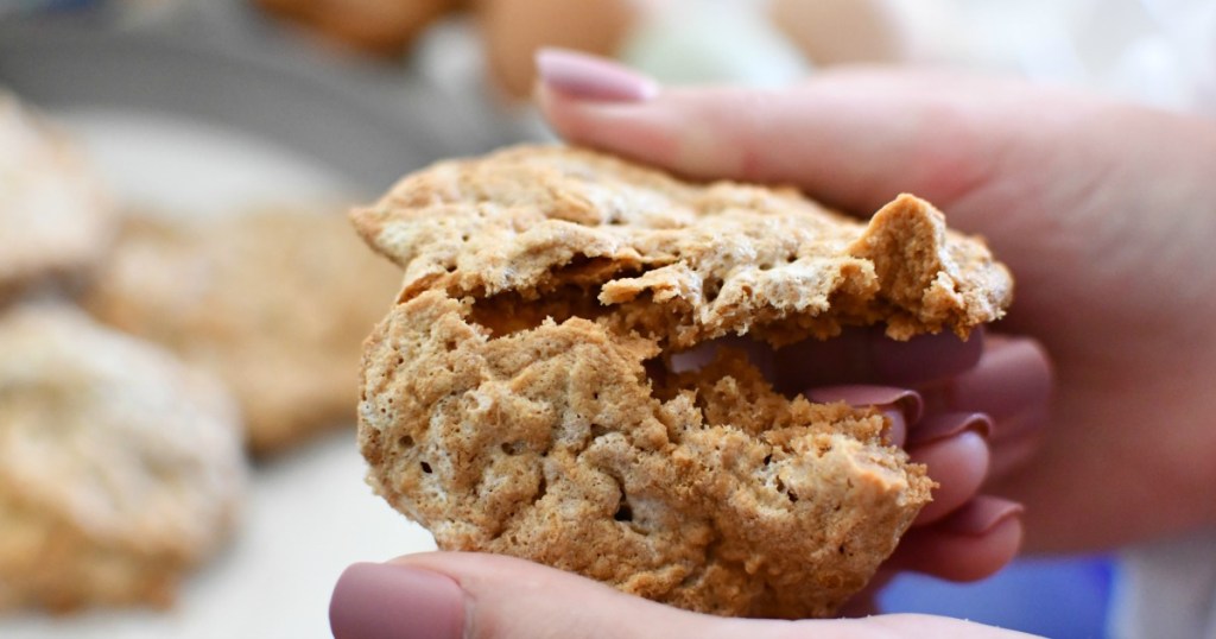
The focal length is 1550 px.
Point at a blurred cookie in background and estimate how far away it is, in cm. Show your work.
Position in the image: (254, 308)
Edges: (113, 252), (359, 352)
Size in pixels = √((359 − 113)² + (352 − 252)²) = 266 px
Actual size ≈ 4.8 cm
Distance from the camera = focal length × actual size / size in pixels = 1550 × 4.8 / 266 = 28.0 cm
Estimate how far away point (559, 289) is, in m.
0.140
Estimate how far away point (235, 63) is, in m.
0.321
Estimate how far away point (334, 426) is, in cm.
26.7
